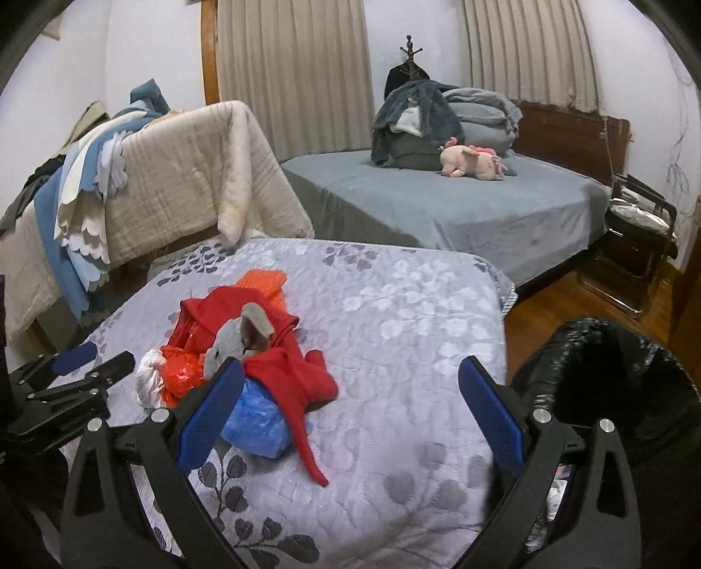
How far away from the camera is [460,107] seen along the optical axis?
1.09 meters

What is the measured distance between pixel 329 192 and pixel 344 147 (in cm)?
171.2

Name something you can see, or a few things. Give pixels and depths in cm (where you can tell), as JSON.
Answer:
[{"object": "grey bed", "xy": [460, 206], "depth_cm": 69.5}, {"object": "black-lined trash bin", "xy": [614, 377]}, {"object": "pink plush toy", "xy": [473, 162], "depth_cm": 100.6}, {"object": "black chair", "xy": [635, 232]}]

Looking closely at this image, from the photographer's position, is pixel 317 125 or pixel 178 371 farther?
pixel 317 125

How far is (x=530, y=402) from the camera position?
146 millimetres

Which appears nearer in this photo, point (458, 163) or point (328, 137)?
point (458, 163)

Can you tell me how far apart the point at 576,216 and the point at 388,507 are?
1.42 m

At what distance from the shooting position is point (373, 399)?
0.676 feet

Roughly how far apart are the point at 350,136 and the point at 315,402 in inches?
106.86

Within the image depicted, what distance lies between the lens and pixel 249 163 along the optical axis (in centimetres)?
45.7

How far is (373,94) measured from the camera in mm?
2231

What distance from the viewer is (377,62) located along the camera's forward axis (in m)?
2.07

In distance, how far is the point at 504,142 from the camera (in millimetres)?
1049

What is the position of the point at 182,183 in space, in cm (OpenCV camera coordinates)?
(-35.3, -21.5, 45.0)

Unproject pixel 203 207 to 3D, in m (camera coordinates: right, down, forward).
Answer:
(-0.327, -0.174, 0.509)

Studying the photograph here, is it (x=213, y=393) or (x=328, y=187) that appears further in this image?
(x=328, y=187)

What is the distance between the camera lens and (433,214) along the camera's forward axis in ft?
2.12

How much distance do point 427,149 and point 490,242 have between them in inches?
29.63
